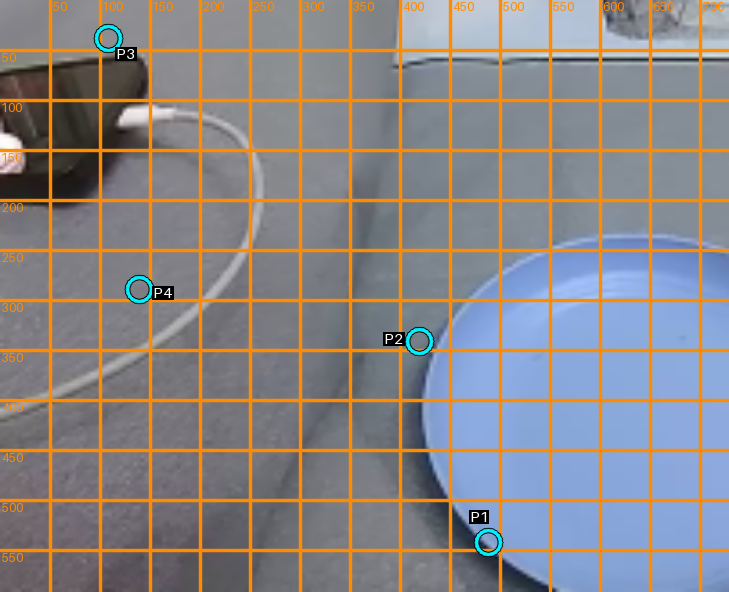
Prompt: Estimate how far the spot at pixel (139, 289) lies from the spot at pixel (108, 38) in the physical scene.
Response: 16.8 centimetres.

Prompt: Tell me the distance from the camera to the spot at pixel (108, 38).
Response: 38.3 centimetres.

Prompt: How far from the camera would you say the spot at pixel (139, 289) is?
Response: 28.3 centimetres.

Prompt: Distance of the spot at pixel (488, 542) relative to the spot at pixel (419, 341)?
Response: 13.1 centimetres.

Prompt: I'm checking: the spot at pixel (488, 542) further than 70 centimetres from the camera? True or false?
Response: False.

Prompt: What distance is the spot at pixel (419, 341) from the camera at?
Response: 41.5 centimetres.

